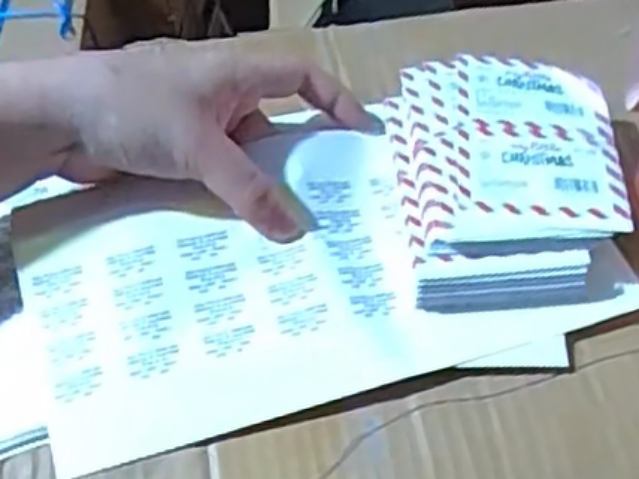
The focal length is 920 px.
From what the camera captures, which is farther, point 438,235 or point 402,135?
point 402,135

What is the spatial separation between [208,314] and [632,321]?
0.18 meters

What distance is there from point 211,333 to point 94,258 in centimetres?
6.4

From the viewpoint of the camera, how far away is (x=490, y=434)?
0.39 m

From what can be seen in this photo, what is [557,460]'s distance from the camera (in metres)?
0.38

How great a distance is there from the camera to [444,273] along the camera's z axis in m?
0.40

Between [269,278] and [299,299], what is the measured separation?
0.057 feet

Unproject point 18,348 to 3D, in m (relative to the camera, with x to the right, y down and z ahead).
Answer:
(-0.132, 0.048, 0.400)

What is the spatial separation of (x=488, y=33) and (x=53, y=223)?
0.29 m

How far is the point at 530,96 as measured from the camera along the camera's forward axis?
0.44m

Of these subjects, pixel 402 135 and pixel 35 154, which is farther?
pixel 402 135

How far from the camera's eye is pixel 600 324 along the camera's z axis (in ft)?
1.33

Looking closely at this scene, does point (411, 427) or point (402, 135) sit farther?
point (402, 135)

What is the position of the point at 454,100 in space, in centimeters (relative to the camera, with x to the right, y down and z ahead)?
(6.4, -6.5, 43.8)

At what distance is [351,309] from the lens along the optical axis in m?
0.41

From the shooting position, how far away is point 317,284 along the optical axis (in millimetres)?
409

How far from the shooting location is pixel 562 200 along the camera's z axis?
396 millimetres

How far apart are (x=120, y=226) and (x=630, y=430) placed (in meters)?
0.24

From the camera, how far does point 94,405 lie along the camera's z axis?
38.5cm

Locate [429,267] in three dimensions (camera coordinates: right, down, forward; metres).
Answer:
(0.047, 0.012, 0.394)

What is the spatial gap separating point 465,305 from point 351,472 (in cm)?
8.8
